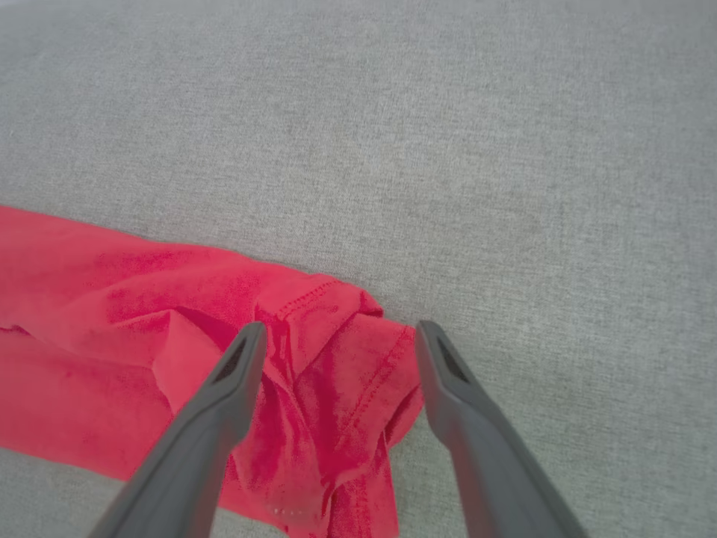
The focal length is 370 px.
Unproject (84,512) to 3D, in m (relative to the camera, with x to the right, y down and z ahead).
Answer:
(-0.149, 0.133, 0.184)

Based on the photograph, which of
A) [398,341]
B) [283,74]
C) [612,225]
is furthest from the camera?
[283,74]

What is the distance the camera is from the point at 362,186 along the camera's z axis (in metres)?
0.21

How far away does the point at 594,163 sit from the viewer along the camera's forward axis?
0.20m

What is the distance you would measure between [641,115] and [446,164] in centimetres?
11.1

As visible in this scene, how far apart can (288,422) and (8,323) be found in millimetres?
175

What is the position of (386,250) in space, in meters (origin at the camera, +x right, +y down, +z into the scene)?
(0.014, -0.010, 0.194)

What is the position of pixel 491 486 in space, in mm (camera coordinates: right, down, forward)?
(23, 37, 64)

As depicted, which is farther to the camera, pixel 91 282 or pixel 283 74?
pixel 283 74

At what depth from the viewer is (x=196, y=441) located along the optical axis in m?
0.07

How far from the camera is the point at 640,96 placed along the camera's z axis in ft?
0.70

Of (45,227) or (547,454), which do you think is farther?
(45,227)

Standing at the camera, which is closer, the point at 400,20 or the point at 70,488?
the point at 70,488

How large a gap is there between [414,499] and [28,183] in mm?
317

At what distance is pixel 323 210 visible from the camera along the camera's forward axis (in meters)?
0.21

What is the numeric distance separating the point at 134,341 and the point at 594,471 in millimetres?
213

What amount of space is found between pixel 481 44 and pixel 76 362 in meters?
0.30

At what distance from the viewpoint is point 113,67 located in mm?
271

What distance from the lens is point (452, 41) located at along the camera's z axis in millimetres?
242

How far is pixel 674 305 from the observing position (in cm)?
17.5

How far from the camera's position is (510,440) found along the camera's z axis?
7.1cm

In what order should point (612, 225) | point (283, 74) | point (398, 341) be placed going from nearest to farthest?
1. point (398, 341)
2. point (612, 225)
3. point (283, 74)

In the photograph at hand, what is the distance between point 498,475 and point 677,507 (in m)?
0.15
